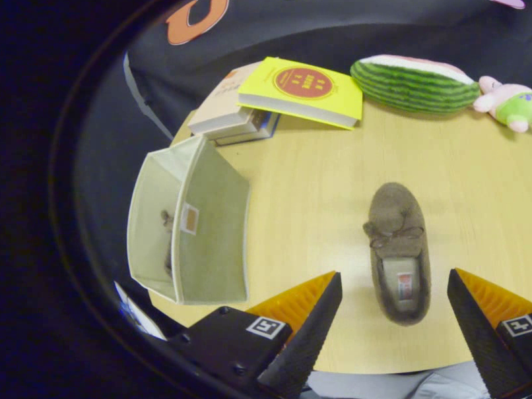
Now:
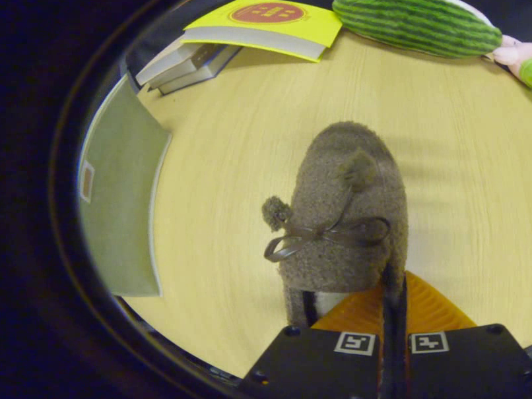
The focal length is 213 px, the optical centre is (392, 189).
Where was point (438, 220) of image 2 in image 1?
[442, 228]
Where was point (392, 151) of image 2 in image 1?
[415, 195]
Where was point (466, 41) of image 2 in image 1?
[451, 104]
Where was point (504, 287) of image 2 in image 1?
[489, 266]
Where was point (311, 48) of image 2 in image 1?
[347, 120]
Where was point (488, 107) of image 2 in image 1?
[471, 152]
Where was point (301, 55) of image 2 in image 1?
[341, 125]
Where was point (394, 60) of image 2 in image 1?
[404, 123]
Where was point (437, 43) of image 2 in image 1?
[432, 109]
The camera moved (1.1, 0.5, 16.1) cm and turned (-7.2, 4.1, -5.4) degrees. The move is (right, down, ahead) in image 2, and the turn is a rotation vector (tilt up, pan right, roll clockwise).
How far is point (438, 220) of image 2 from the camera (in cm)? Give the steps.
Match in image 1: (442, 228)
Lens distortion: too large to triangulate
Estimated depth ≈ 19.1 cm
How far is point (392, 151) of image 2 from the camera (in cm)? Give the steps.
Match in image 1: (415, 195)
Lens distortion: too large to triangulate
Estimated depth ≈ 20.8 cm
